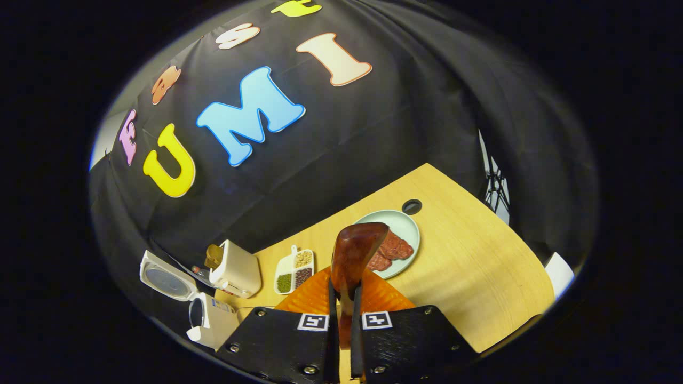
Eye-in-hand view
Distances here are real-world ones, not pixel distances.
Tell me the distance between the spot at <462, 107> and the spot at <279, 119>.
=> 62.1 centimeters
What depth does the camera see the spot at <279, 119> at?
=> 48.6 centimeters
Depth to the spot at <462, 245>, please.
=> 25.7 centimeters
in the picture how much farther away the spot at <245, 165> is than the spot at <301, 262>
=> 9.2 centimeters
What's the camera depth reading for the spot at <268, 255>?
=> 57.0 centimeters
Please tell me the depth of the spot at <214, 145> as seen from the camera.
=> 47.2 centimeters
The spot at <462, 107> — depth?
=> 40.1 centimeters
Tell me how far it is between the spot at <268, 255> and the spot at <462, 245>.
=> 61.9 centimeters
